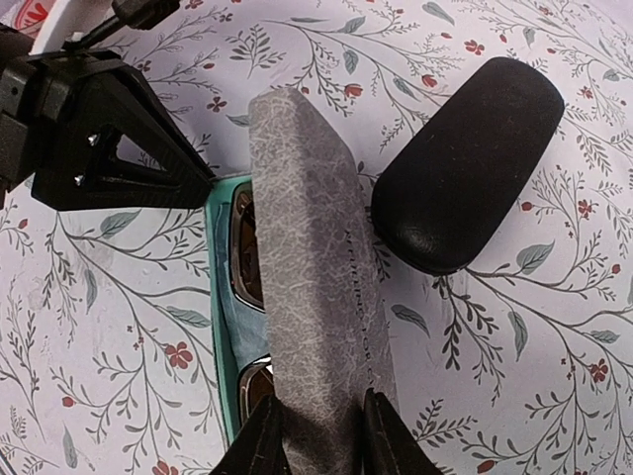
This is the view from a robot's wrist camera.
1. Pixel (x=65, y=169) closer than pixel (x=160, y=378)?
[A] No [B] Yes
[B]
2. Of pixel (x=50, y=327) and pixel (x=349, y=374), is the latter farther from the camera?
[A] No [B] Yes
[A]
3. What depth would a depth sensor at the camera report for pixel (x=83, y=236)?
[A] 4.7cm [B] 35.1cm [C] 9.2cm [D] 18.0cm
[D]
